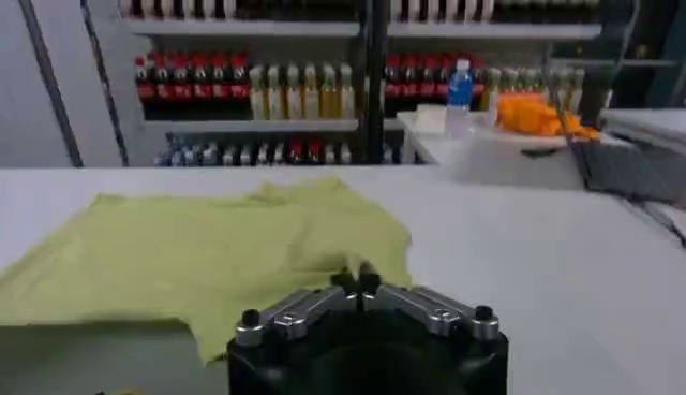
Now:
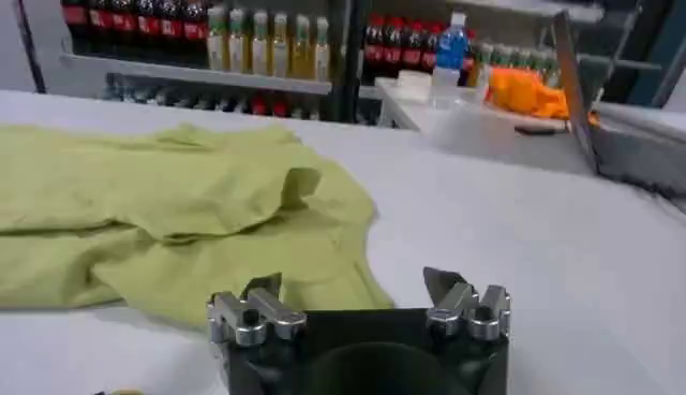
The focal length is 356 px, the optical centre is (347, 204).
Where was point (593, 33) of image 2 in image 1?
[594, 46]
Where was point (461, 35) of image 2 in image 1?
[467, 78]
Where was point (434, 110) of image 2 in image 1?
[450, 141]
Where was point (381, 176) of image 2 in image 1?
[411, 210]
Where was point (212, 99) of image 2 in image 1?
[255, 143]
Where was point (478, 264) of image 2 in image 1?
[484, 269]
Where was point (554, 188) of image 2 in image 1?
[549, 205]
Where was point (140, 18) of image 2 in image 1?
[196, 86]
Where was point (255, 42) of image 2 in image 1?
[290, 93]
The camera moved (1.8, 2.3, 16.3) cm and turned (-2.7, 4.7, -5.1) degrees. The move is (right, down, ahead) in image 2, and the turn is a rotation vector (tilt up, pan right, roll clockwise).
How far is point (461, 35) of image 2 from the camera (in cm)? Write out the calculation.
Same point in image 1: (467, 78)
Lens distortion: small
Without the rotation = (467, 78) rotated by (2.7, -4.7, 5.1) degrees = (448, 72)
Shift in y = 72 - 35 = 37 px
Pixels from centre = 72 - 204 = -132 px
Depth = (focal length · move down - pixels from centre · move ahead) / shift = (356 · 2.3 - (-132) · 16.3) / 37 = (818.8 - (-2151.6)) / 37 = 2970.4 / 37 = 80.3 cm
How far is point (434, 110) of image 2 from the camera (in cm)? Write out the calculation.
Same point in image 1: (450, 141)
Lens distortion: small
Without the rotation = (450, 141) rotated by (2.7, -4.7, 5.1) degrees = (426, 133)
Shift in y = 133 - 110 = 23 px
Pixels from centre = 133 - 204 = -71 px
Depth = (focal length · move down - pixels from centre · move ahead) / shift = (356 · 2.3 - (-71) · 16.3) / 23 = (818.8 - (-1157.3)) / 23 = 1976.1 / 23 = 85.9 cm
